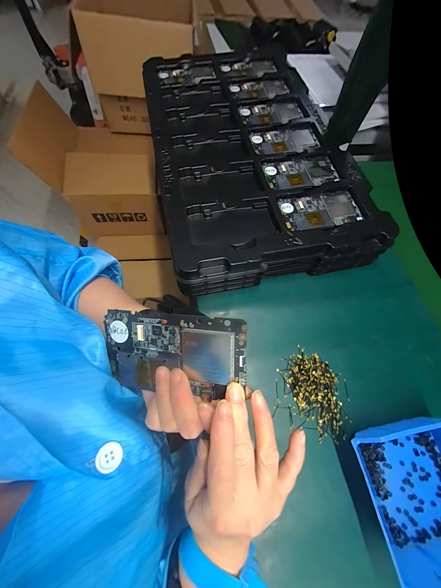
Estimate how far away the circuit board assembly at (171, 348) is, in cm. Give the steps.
Opposite edges: (106, 348), (246, 363)
Actual size ~ 11.4 cm
Apparent size = sqrt((246 - 106)**2 + (363 - 348)**2) = 141 px
Focal length ~ 220 px
Depth = focal length * actual size / apparent size = 220 * 11.4 / 141 = 17.8 cm
